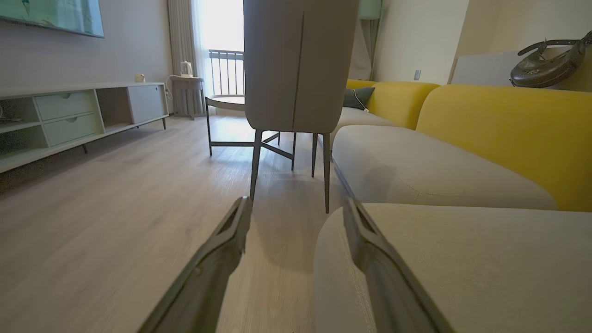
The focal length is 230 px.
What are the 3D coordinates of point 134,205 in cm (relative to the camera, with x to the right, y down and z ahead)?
(-81.8, 19.9, 115.4)

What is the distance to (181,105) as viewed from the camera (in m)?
3.563

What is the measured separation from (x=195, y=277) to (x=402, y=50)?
133.24 inches

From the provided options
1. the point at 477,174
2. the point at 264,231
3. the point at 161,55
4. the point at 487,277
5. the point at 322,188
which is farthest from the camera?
the point at 161,55

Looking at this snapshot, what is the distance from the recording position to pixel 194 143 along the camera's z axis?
2.270m

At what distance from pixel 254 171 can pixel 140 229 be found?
0.545m

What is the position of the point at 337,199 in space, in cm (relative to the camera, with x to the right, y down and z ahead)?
(24.2, 19.1, 129.9)

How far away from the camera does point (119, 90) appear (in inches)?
77.73

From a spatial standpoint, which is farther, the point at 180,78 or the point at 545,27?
the point at 180,78

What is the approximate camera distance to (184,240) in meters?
0.919

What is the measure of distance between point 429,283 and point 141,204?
129.6 centimetres

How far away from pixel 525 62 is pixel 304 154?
1565 mm

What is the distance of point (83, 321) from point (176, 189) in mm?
803

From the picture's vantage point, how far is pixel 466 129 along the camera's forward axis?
130.8 centimetres

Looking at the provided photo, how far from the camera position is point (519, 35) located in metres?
1.690

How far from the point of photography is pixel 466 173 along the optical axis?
0.769 metres

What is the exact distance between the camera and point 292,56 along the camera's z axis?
2.730 ft

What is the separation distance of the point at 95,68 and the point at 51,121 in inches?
42.93

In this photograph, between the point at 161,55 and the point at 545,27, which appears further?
the point at 161,55

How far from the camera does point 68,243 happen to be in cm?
87.2

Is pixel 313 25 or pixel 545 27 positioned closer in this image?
pixel 313 25

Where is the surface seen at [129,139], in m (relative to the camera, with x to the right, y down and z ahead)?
(-1.675, -0.270, 2.293)

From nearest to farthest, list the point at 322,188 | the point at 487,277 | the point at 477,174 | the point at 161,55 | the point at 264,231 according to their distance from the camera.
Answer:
the point at 487,277, the point at 477,174, the point at 264,231, the point at 322,188, the point at 161,55
